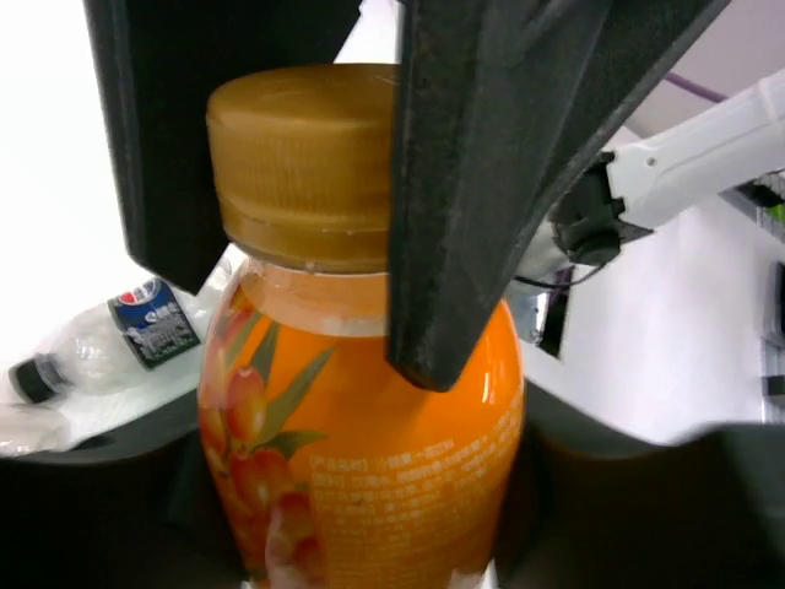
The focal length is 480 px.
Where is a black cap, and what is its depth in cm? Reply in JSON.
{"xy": [28, 383], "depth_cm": 29.9}
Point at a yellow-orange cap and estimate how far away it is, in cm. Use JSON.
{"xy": [301, 135], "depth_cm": 5.5}
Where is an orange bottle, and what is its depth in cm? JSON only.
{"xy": [361, 479], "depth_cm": 7.0}
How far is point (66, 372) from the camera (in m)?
0.333
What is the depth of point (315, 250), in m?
0.061
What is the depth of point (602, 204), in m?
0.410
